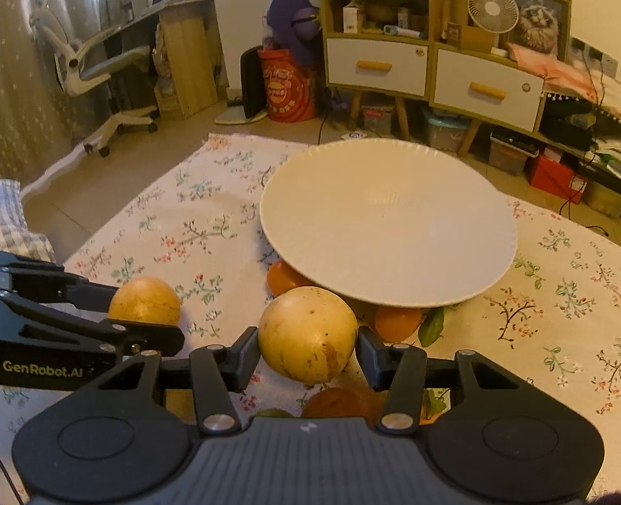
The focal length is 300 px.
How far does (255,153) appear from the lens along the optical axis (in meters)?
0.38

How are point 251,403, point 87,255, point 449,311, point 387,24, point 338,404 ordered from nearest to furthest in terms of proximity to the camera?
point 338,404, point 251,403, point 449,311, point 87,255, point 387,24

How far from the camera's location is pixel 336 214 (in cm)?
26.4

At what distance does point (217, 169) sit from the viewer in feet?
1.17

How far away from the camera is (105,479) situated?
0.101 feet

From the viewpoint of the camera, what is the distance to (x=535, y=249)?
229 mm

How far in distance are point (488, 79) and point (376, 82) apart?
1.277 feet

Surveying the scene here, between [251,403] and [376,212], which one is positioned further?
[376,212]

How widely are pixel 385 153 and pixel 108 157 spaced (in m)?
1.60

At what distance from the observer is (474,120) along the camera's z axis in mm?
852

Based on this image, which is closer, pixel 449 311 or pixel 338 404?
pixel 338 404

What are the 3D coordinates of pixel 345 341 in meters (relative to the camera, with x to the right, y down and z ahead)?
(0.015, 0.037, 0.123)

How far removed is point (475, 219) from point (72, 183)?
1717mm

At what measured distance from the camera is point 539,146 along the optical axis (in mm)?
768

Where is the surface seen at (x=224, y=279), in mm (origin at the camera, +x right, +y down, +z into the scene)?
(-69, 22, 236)

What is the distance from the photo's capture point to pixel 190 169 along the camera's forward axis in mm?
363

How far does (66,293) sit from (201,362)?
5.04 inches

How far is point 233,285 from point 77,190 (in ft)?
4.66

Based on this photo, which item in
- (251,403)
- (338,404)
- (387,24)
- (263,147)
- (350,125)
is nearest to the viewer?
(338,404)

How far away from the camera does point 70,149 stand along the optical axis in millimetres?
1411

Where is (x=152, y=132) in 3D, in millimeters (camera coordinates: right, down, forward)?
(-883, -681, 1429)

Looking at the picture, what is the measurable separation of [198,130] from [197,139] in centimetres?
12.1

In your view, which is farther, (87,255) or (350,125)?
(350,125)
